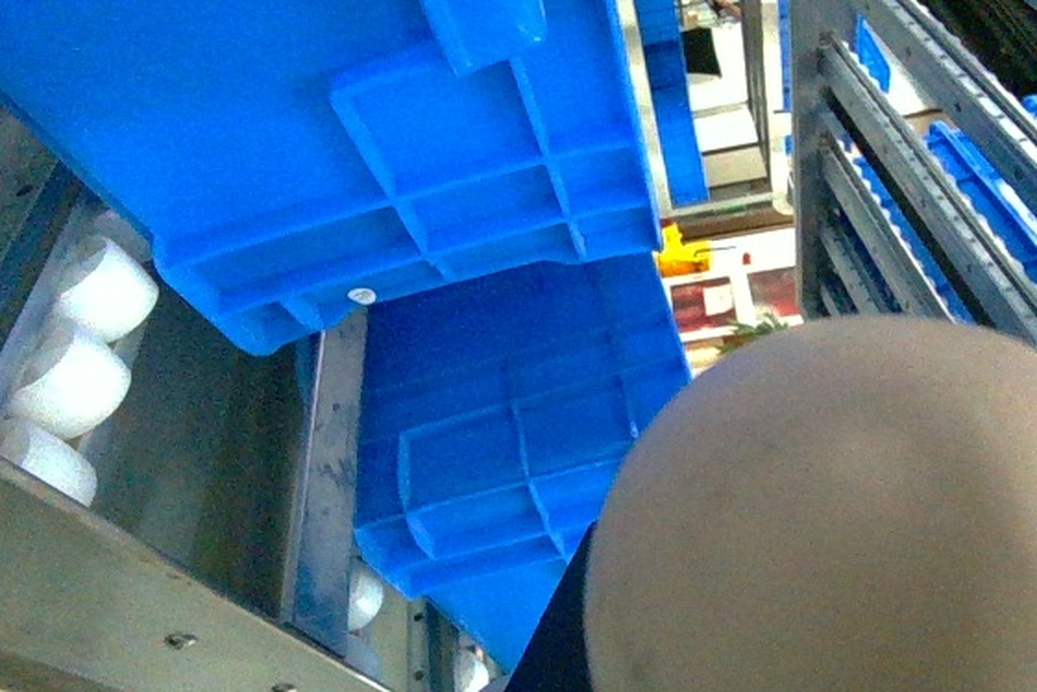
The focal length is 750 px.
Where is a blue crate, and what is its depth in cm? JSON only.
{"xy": [256, 93], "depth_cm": 20.5}
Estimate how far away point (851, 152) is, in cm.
94.6
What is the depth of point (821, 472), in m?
0.065
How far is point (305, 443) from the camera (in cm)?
28.6
